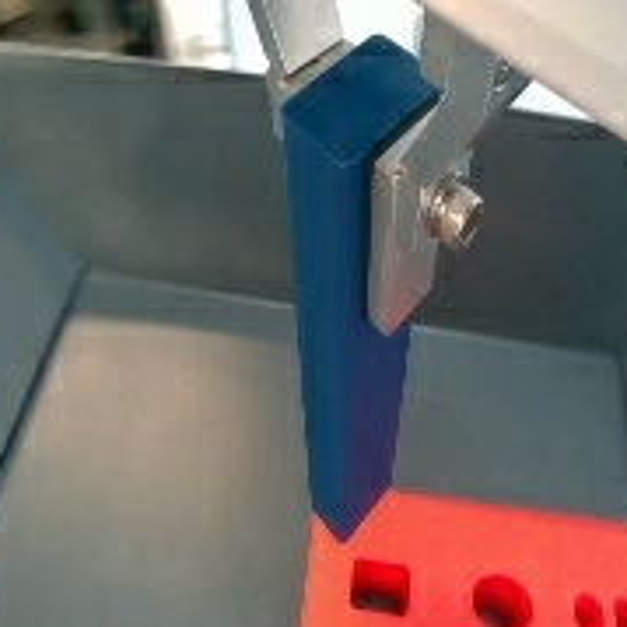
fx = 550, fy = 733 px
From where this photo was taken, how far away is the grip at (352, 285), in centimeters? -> Around 14.0 cm.
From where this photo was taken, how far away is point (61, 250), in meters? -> About 0.511 m from the camera.
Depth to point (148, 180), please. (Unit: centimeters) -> Roughly 46.1 cm.
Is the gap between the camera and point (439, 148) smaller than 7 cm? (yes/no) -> No
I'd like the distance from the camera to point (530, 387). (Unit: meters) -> About 0.455 m.
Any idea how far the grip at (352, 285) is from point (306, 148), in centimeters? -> Roughly 3.0 cm in a straight line.
